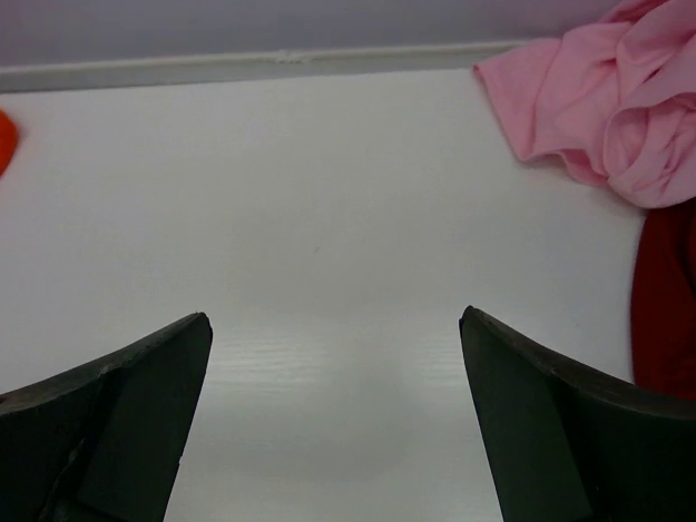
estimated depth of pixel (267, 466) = 36.2 cm
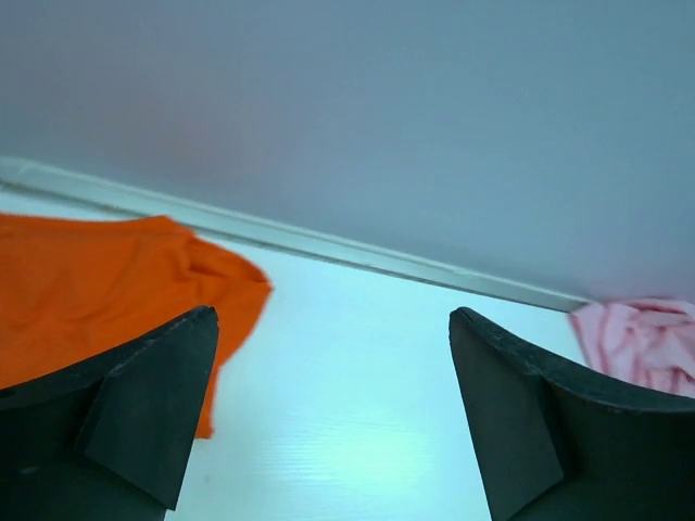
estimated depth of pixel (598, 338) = 67.8 cm
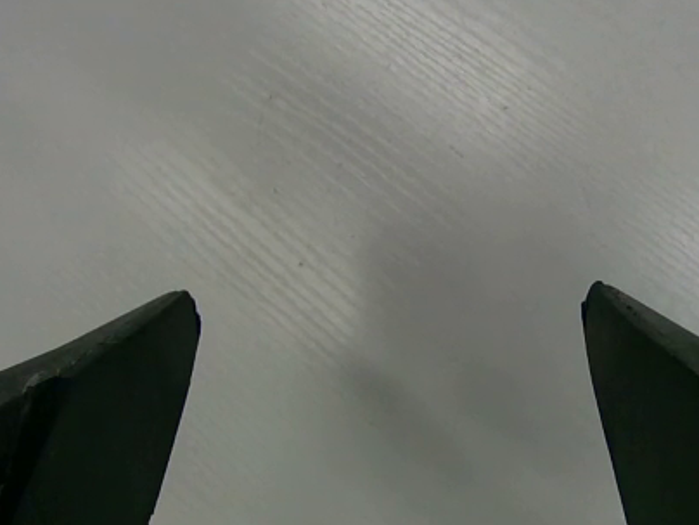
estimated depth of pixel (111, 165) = 24.3 cm
